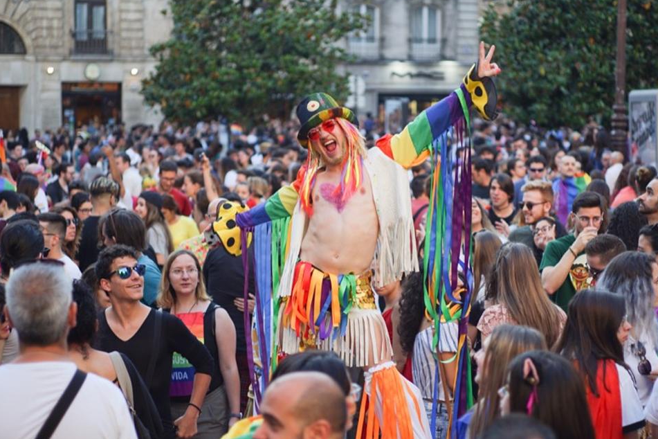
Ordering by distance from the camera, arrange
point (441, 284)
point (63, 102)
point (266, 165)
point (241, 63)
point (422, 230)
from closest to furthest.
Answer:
point (441, 284)
point (422, 230)
point (266, 165)
point (241, 63)
point (63, 102)

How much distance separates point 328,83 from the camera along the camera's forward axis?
93.5 feet

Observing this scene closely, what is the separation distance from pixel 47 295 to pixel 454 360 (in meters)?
2.98

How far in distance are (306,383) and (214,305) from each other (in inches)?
127

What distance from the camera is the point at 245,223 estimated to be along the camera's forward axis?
6530 mm

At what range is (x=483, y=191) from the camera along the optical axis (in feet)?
37.5

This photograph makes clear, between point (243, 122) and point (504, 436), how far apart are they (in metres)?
24.7

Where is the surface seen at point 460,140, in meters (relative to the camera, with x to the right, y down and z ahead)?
(0.72, -0.43, 6.32)

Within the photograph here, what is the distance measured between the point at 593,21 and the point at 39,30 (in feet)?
78.5

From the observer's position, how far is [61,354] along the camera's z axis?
3783 mm

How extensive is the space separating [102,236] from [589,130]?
17.4 meters

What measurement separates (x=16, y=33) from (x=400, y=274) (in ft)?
118

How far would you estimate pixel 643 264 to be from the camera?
18.1ft

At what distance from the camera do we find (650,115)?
13352mm

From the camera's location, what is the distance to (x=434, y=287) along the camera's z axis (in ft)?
20.4

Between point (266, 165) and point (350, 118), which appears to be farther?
point (266, 165)

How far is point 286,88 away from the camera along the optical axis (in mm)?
27119

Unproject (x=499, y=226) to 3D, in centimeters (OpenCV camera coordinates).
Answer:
(140, 5, 951)

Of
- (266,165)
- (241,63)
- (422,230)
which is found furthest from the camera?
(241,63)

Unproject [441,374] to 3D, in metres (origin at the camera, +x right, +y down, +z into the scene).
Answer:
(0.61, 0.84, 6.28)

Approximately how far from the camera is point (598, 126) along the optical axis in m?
24.1

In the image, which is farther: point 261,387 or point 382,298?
point 382,298

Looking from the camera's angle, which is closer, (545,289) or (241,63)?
(545,289)
